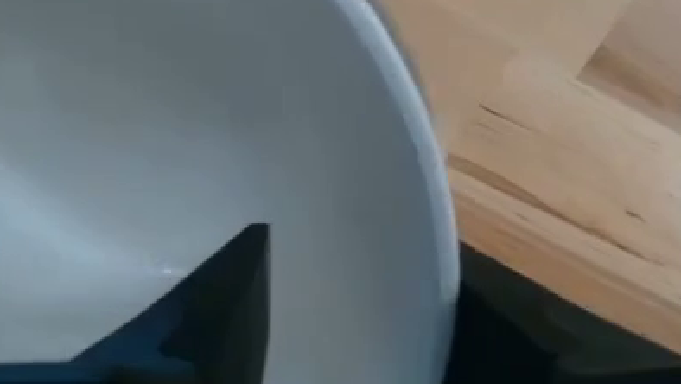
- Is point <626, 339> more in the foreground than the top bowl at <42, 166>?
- yes
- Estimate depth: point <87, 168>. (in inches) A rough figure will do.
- about 6in
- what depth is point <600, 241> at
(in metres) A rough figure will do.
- about 0.22m
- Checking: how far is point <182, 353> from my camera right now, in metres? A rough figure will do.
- about 0.06m
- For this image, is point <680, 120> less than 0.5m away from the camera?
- yes
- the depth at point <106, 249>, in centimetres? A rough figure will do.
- about 15cm
